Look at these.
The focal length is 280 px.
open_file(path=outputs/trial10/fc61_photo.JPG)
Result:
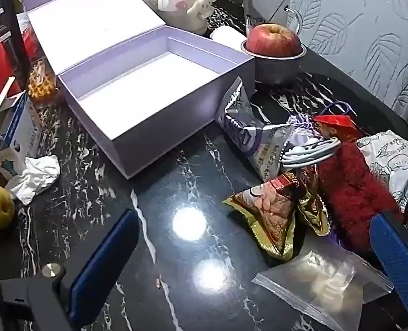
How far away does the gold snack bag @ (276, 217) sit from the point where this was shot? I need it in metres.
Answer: 0.208 meters
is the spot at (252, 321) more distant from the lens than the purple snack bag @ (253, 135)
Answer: no
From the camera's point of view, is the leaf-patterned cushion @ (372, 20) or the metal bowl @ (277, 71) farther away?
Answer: the leaf-patterned cushion
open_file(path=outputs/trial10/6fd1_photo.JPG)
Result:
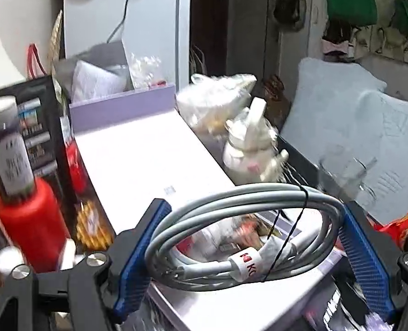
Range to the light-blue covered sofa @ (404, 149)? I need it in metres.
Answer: 0.520 meters
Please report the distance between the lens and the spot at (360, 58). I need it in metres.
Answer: 1.934 meters
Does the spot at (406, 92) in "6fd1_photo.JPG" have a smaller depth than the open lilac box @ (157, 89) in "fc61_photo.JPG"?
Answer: no
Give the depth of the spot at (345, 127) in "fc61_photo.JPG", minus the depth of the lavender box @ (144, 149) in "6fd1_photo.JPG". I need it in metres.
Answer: -0.243 meters
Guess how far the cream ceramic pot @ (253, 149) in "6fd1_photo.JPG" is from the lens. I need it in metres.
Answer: 0.491 meters
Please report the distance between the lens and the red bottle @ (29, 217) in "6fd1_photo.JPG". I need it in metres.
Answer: 0.295 meters
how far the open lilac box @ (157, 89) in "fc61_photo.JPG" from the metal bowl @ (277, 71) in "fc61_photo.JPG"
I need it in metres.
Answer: 0.186 meters
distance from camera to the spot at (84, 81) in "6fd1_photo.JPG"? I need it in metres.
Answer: 0.593 meters
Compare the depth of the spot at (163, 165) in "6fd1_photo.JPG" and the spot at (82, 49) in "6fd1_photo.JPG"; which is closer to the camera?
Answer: the spot at (163, 165) in "6fd1_photo.JPG"
